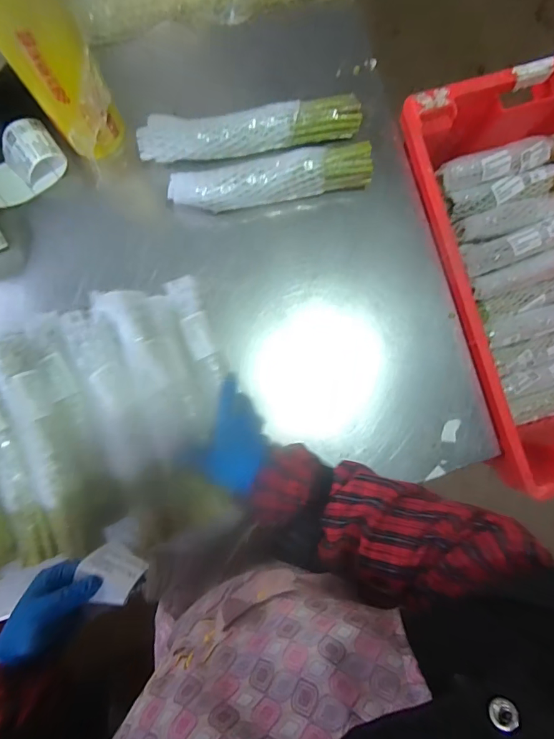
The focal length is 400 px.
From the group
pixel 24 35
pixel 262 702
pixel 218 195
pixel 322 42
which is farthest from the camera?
pixel 322 42

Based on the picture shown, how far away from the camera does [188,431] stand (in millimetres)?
507

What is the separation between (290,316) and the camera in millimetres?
616

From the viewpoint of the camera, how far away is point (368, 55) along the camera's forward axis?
628 mm

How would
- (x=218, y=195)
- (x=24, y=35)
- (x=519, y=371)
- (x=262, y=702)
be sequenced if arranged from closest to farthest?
(x=262, y=702) < (x=24, y=35) < (x=218, y=195) < (x=519, y=371)

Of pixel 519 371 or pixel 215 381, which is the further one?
pixel 519 371

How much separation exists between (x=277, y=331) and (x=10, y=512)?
0.430 metres

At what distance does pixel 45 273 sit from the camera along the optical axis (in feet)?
1.922

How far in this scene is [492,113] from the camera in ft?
2.172

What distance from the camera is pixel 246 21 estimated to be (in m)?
0.618

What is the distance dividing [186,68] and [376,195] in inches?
13.78

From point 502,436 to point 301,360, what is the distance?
12.57 inches

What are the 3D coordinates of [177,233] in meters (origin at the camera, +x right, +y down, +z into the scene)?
(-0.152, -0.207, 0.615)

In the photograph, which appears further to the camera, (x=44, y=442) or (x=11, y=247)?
(x=11, y=247)

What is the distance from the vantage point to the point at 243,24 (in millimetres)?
617

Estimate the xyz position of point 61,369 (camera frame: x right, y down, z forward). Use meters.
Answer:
(-0.286, 0.000, 0.534)

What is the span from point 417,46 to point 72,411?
5.353 feet

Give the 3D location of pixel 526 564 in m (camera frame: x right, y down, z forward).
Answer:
(0.183, 0.143, 0.295)

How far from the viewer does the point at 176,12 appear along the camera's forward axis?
0.614 meters

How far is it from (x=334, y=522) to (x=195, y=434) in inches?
8.15

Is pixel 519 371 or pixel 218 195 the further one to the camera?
pixel 519 371

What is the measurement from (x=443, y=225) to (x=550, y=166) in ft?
1.176

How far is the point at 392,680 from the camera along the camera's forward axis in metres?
0.223
